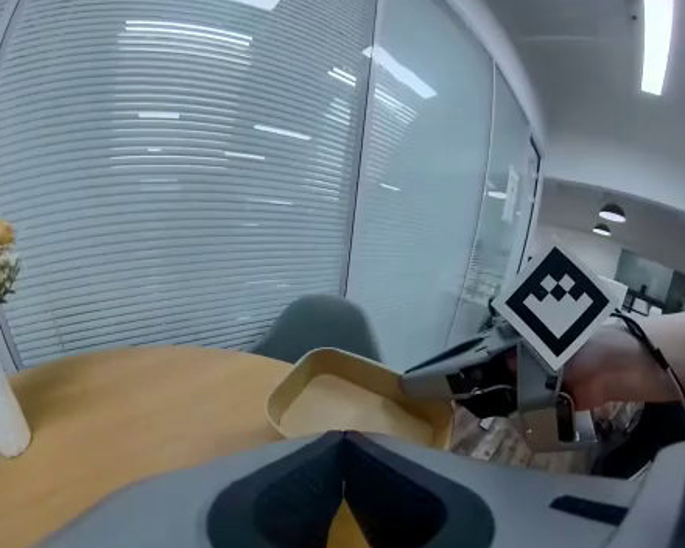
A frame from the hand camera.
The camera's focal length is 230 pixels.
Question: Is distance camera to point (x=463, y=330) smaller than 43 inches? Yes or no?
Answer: no

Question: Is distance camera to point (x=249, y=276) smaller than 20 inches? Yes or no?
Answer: no

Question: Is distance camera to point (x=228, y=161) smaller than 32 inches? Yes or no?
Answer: yes

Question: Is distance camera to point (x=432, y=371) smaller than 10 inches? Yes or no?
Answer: yes

